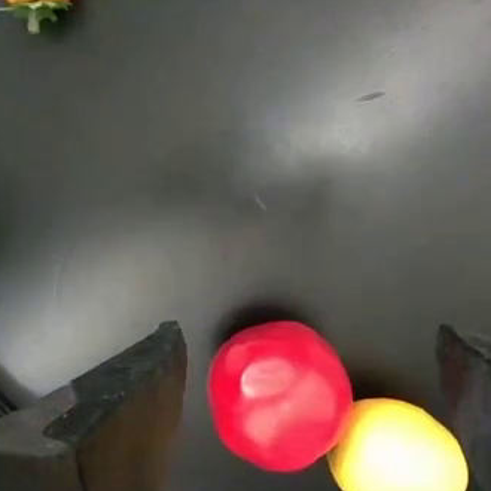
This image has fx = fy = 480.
Q: The arm nudges the yellow fruit near [396, 457] directly toward the red toy tomato near [277, 381]. In which image direction does the yellow fruit near [396, 457] move, left or right? Format: JSON
A: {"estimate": "left"}
Q: Scanning the photo from top to bottom, which of the yellow fruit near [396, 457] or the red toy tomato near [277, 381] would you reach first? Format: JSON
A: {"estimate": "the red toy tomato"}
Q: Taking the top-left corner as the origin, which would have the minimum y pixel coordinate, the yellow fruit near [396, 457] or the red toy tomato near [277, 381]? Format: JSON
A: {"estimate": "the red toy tomato"}
Q: Sweeping your gaze from the left side of the picture, which of the red toy tomato near [277, 381] or the yellow fruit near [396, 457] would you notice earlier? Format: JSON
A: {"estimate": "the red toy tomato"}
